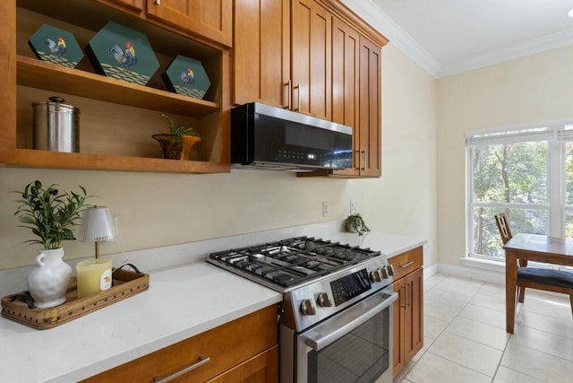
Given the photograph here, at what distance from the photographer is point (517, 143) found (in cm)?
346

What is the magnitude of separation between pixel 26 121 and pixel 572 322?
4138 mm

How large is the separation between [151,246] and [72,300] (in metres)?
0.45

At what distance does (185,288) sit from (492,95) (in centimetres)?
421

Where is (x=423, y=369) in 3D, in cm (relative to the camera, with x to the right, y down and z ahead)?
(96, 124, 196)

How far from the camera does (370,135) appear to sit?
2.21 meters

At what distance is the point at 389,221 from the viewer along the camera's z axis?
119 inches

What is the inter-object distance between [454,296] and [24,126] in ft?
12.8

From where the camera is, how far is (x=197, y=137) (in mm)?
1283

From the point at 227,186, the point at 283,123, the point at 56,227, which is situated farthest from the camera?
the point at 227,186

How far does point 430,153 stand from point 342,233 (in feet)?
7.67

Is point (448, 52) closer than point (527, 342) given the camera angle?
No

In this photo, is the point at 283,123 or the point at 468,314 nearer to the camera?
the point at 283,123

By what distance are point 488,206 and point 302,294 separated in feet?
12.2

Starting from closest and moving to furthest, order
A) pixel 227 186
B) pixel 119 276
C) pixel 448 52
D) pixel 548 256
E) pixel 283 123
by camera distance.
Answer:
pixel 119 276
pixel 283 123
pixel 227 186
pixel 548 256
pixel 448 52

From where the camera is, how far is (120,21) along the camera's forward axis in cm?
112

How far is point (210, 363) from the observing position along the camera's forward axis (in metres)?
0.88

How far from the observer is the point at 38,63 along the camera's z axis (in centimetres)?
87

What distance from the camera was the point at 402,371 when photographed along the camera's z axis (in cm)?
193

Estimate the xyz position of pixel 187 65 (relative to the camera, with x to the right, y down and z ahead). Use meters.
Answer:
(-0.45, -0.57, 1.26)

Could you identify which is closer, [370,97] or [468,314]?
[370,97]

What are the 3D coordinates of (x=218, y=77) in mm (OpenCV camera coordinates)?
(-327, -543, 1330)

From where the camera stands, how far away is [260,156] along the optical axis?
129cm
